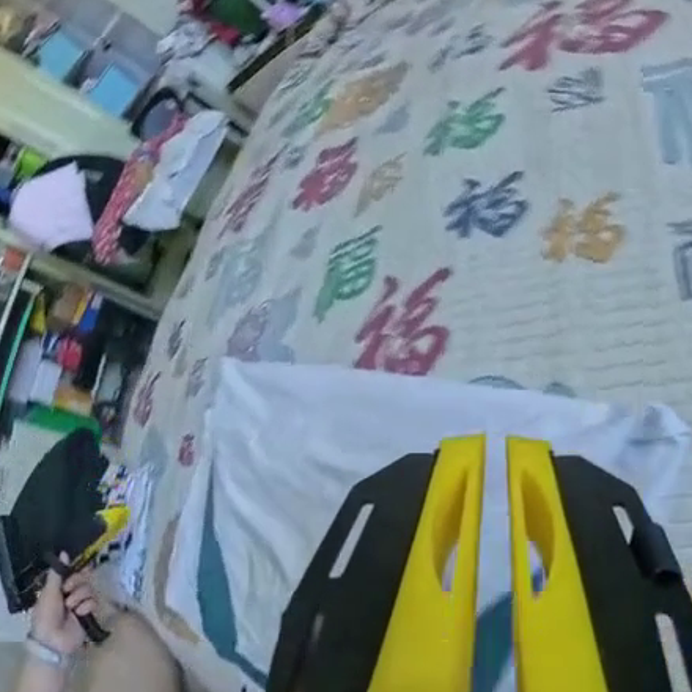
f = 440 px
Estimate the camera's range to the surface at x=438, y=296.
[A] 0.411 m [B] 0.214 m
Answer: A
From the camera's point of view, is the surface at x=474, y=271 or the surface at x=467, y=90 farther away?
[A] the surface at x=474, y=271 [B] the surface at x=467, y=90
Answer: B
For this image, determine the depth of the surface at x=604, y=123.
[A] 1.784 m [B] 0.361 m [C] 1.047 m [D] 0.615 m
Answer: B
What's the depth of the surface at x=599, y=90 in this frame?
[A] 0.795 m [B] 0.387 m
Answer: B
